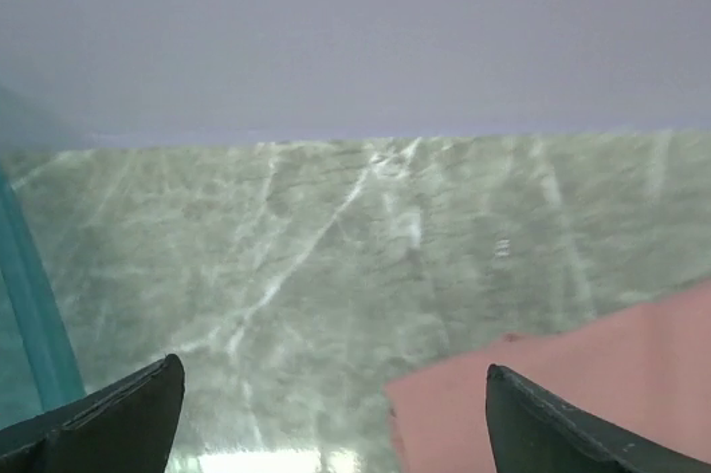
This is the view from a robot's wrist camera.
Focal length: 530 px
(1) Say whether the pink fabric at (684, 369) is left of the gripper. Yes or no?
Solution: no
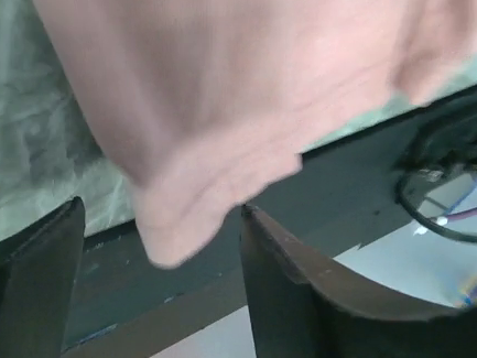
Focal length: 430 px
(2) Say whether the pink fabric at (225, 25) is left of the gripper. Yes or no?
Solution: no
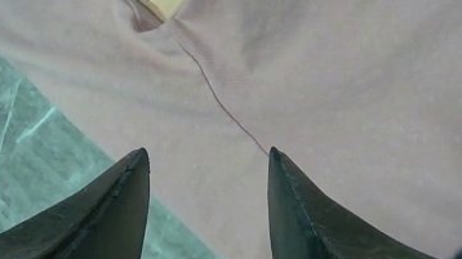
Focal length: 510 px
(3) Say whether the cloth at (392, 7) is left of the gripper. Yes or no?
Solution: no
